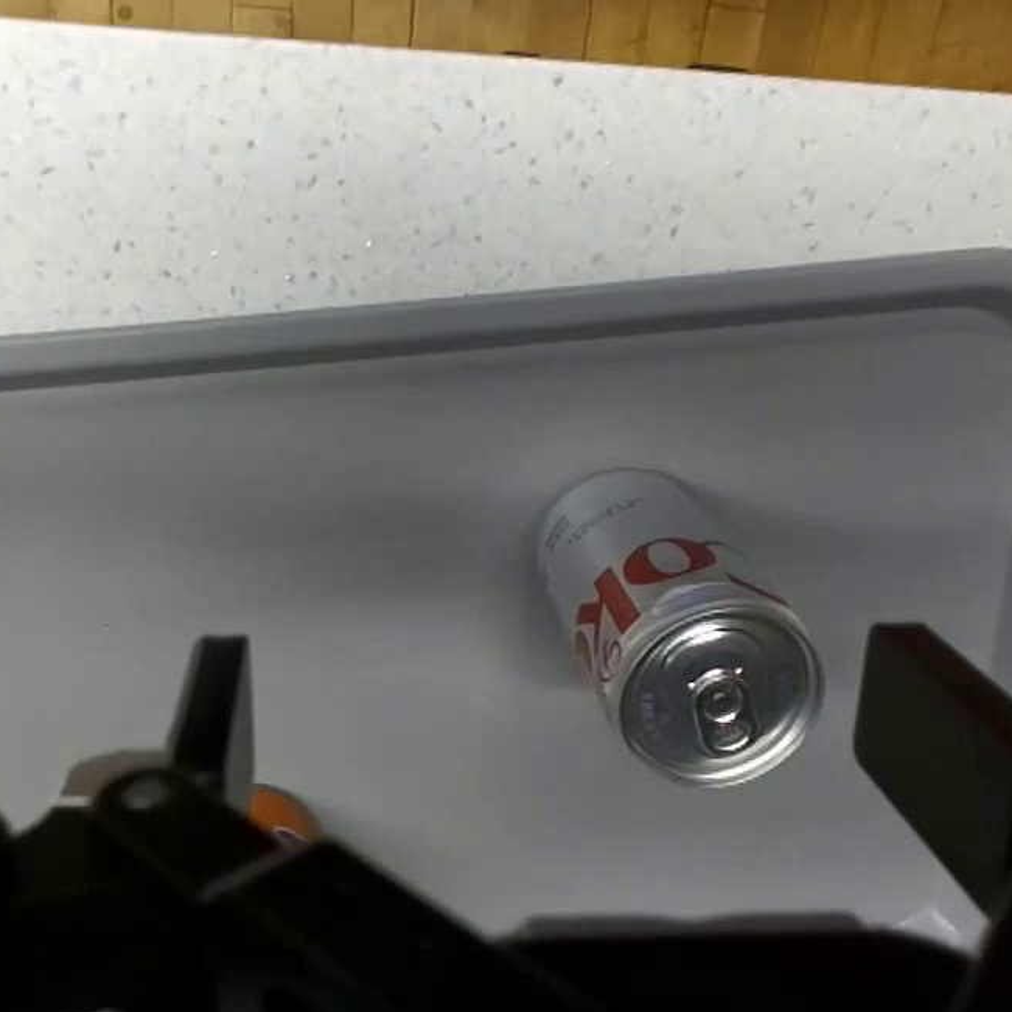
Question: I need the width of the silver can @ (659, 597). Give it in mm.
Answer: 51 mm

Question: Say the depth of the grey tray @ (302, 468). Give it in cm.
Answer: 37.6 cm

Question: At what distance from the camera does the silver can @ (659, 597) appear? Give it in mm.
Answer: 298 mm

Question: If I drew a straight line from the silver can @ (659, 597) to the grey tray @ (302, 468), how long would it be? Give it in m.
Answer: 0.131 m

